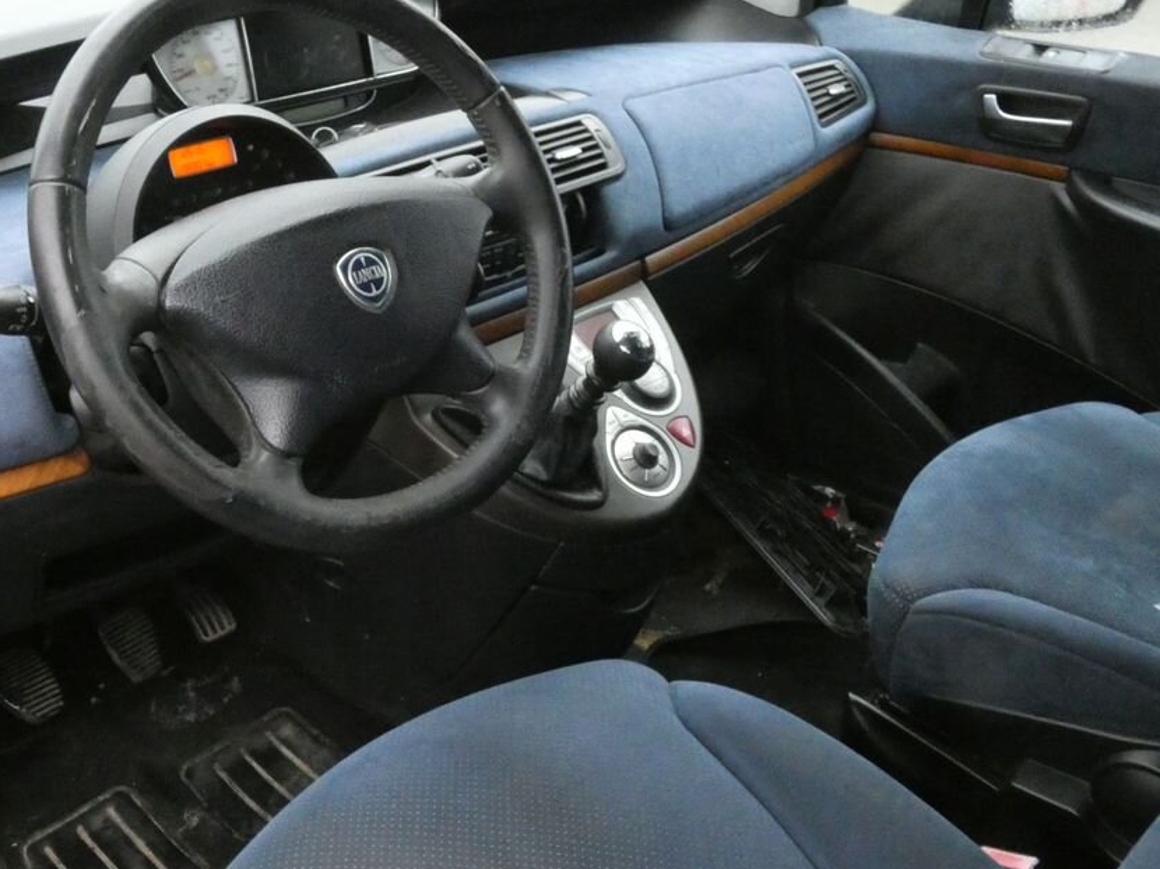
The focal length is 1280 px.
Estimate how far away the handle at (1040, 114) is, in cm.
163.0
